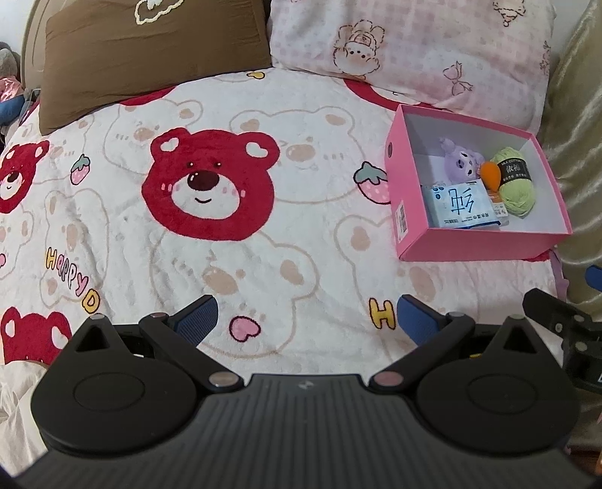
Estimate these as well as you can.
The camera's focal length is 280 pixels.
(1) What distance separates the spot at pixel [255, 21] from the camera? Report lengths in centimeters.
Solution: 45 cm, roughly.
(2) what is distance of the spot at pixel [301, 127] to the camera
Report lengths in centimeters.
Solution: Estimated at 47 cm.
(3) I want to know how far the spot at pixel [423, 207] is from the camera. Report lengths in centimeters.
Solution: Maybe 29 cm.
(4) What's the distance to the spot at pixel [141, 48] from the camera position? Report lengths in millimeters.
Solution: Somewhere near 425 mm.
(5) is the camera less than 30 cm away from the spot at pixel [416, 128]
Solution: nope
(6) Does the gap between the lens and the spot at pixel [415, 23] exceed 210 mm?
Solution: yep
